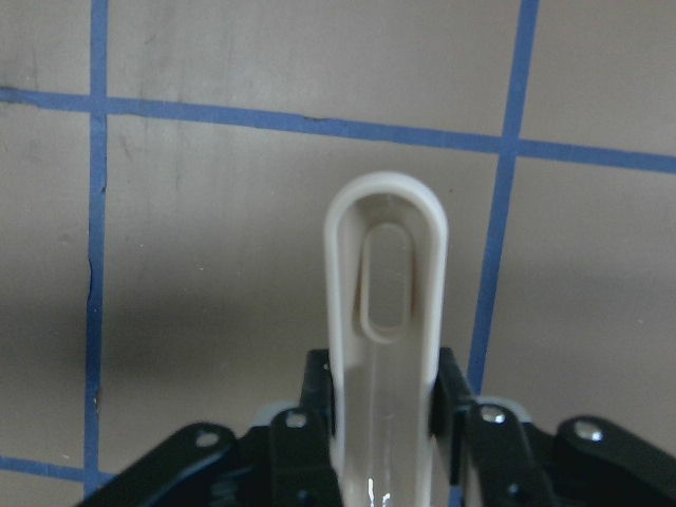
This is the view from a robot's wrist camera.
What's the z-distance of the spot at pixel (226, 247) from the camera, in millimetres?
From the lens, the spot at pixel (226, 247) is about 297 millimetres away.
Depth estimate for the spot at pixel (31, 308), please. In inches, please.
The z-distance from the camera to the spot at pixel (31, 308) is 12.2 inches.
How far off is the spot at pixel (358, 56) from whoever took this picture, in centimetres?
Measured from the camera, the spot at pixel (358, 56) is 27.5 centimetres away.
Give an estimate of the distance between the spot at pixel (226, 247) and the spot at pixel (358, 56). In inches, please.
The distance from the spot at pixel (226, 247) to the spot at pixel (358, 56) is 5.3 inches.
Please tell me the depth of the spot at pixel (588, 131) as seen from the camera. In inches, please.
Looking through the camera, the spot at pixel (588, 131) is about 10.8 inches away.
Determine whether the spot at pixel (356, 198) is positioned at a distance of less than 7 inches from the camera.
yes
